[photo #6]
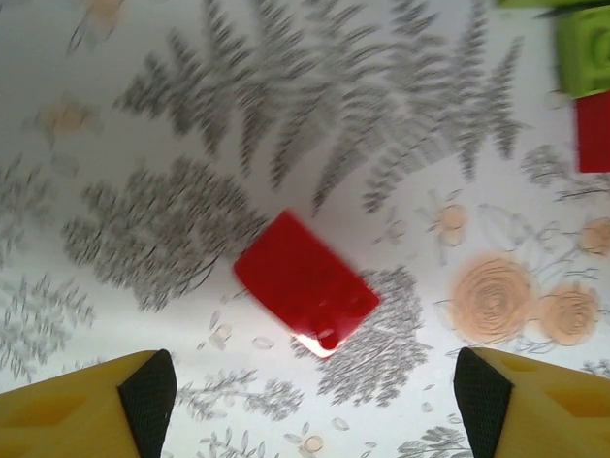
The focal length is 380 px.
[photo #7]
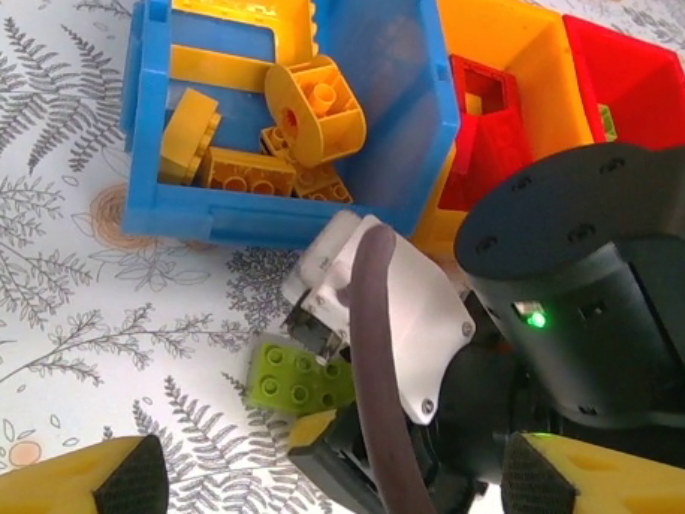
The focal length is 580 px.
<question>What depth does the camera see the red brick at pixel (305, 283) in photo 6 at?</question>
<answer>The distance between the lens and the red brick at pixel (305, 283) in photo 6 is 13.5 centimeters.</answer>
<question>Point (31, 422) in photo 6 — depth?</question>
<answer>Seen from the camera, point (31, 422) in photo 6 lies at a depth of 6.7 centimeters.</answer>
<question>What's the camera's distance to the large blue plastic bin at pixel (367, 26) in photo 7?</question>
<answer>From the lens, the large blue plastic bin at pixel (367, 26) in photo 7 is about 36.9 centimeters away.</answer>
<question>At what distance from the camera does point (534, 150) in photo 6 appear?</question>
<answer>The camera is separated from point (534, 150) in photo 6 by 16.0 centimeters.</answer>
